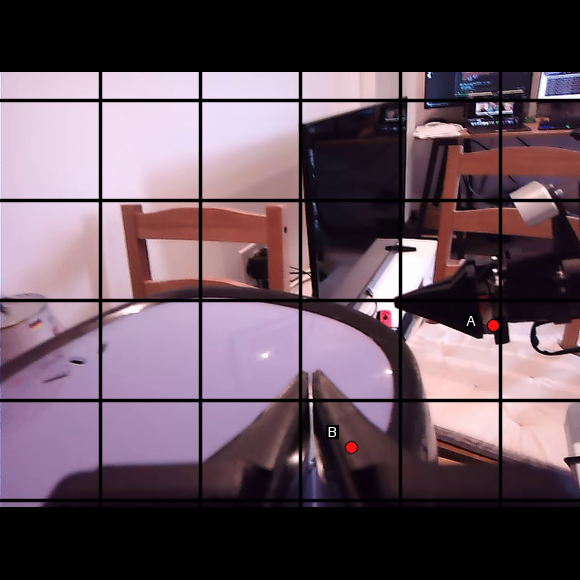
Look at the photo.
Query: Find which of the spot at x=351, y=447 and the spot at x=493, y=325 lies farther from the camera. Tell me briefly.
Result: The spot at x=493, y=325, it's more distant.
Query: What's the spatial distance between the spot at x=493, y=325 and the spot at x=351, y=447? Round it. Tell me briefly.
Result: Looks like 0.33m.
